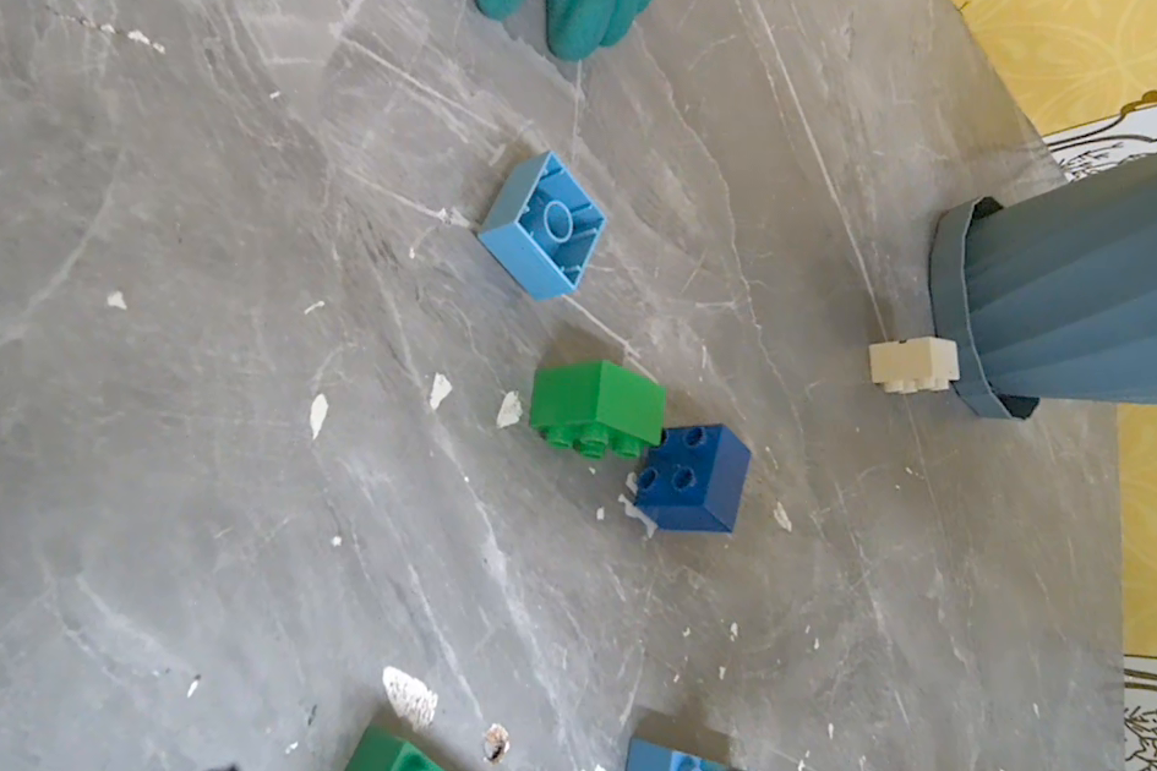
Q: Can you estimate how wide the dark blue square brick located at (x=691, y=479) actually is?
A. 1.4 inches
B. 2.5 inches
C. 4.6 inches
D. 0.8 inches
A: A
Q: The white brick located at (x=911, y=366) from the plant pot located at (x=1086, y=304), distance?
A. 4.4 inches
B. 9.0 inches
A: A
Q: The plant pot located at (x=1086, y=304) and the green square brick located at (x=596, y=406): which of them is farther from the lens?
A. the green square brick
B. the plant pot
A: B
Q: How far apart, point to point, are the green square brick located at (x=596, y=406) and the light blue square brick located at (x=542, y=240)?
A. 2.1 inches
B. 0.4 inches
C. 1.0 inches
A: A
Q: What's nearer the camera in this picture, the dark blue square brick located at (x=691, y=479) or the white brick located at (x=911, y=366)?
A. the white brick
B. the dark blue square brick
A: B
